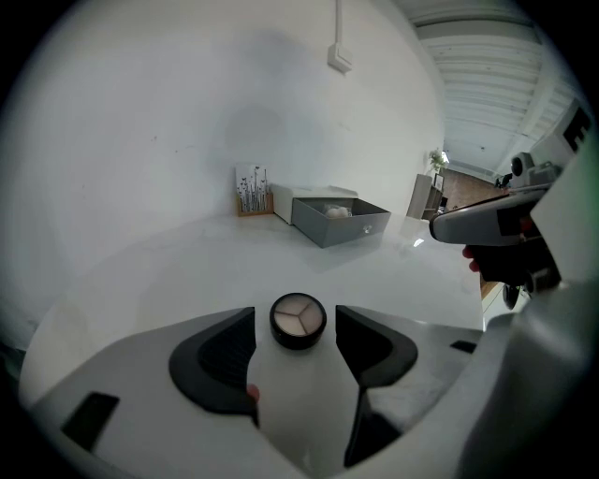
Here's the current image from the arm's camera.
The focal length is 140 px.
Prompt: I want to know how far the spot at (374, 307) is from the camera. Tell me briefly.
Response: Roughly 5.8 in.

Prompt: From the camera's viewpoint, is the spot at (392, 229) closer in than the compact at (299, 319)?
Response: no

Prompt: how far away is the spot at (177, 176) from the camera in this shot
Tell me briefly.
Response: Approximately 10.4 in.

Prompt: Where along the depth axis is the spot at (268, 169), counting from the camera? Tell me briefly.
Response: About 14.9 in.

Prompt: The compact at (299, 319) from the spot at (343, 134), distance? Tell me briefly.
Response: Best guess: 23.4 in.

